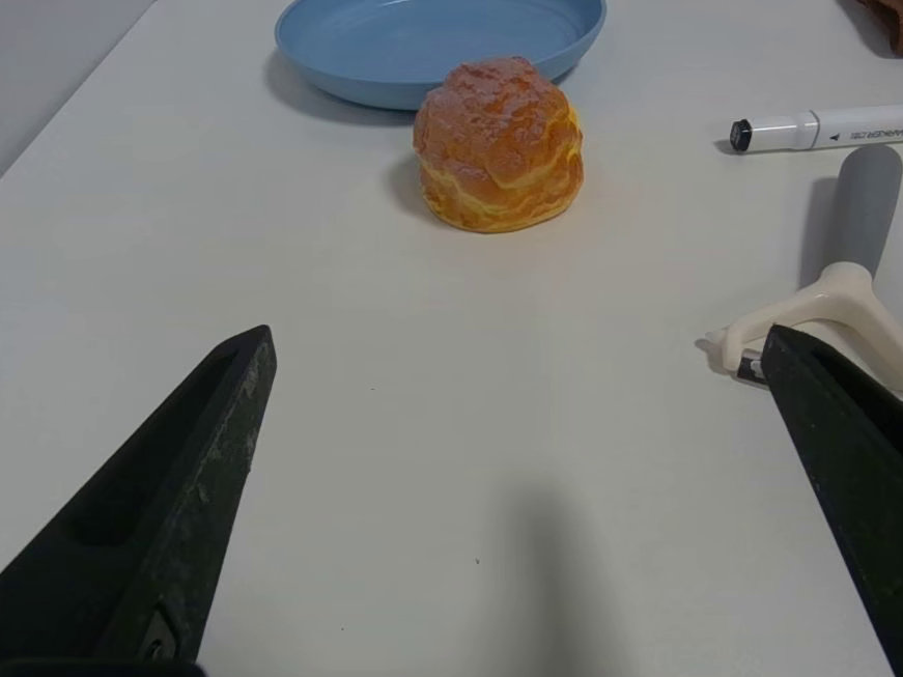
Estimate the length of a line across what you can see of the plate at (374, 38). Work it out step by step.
Real size ≈ 18.0 cm
Opposite edges: (278, 46), (589, 46)
Apparent size = 589 − 278 = 311 px
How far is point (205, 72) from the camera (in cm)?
43.6
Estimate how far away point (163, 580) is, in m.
0.074
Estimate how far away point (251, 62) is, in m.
0.442
